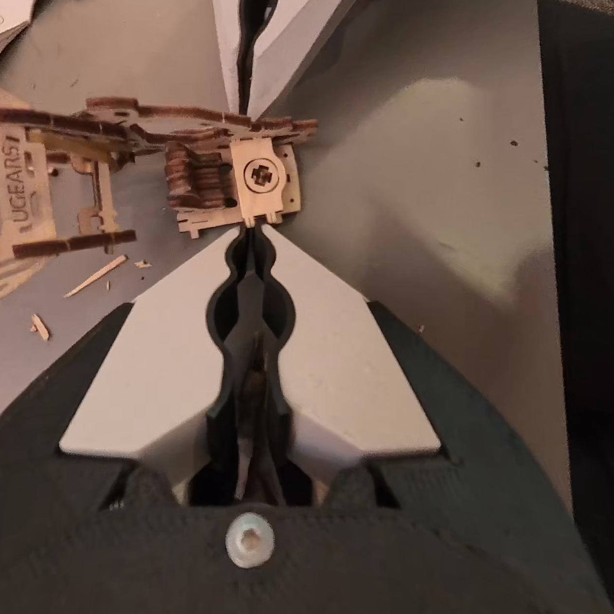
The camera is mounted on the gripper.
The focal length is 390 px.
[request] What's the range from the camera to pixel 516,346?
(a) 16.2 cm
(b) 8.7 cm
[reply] a
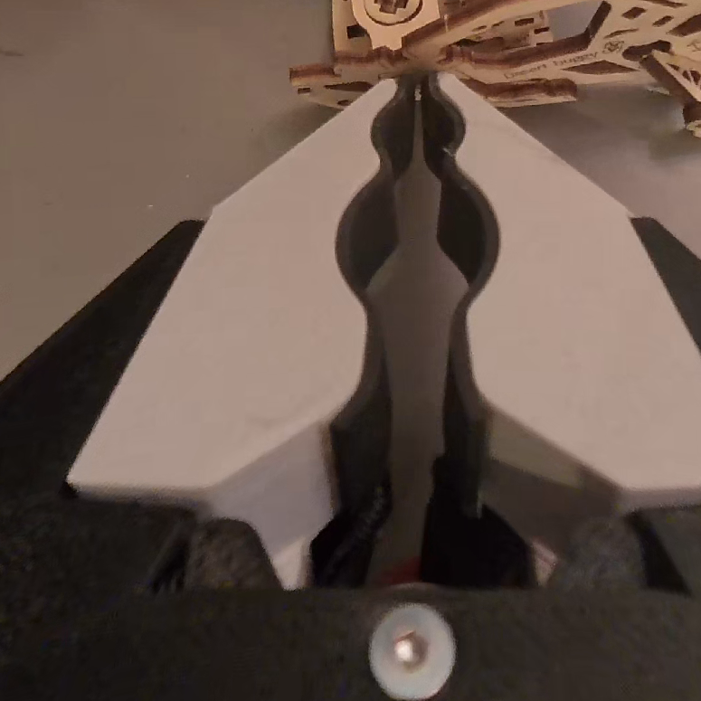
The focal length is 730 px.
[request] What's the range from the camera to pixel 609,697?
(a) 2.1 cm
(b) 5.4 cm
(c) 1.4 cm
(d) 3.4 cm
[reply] b
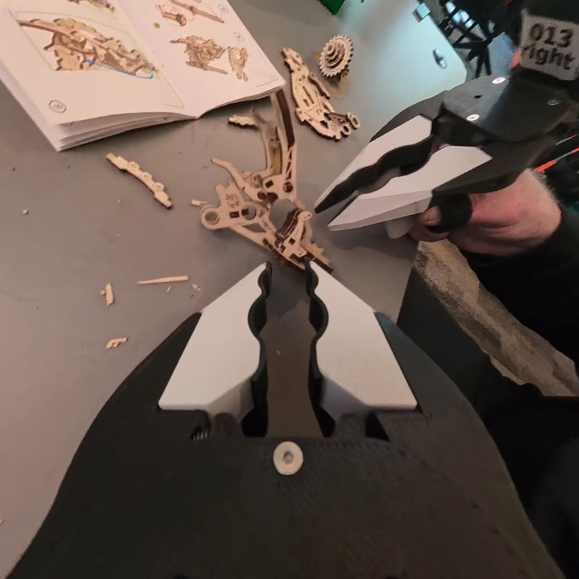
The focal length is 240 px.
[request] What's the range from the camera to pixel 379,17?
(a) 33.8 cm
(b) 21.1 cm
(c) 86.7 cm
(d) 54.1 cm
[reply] a
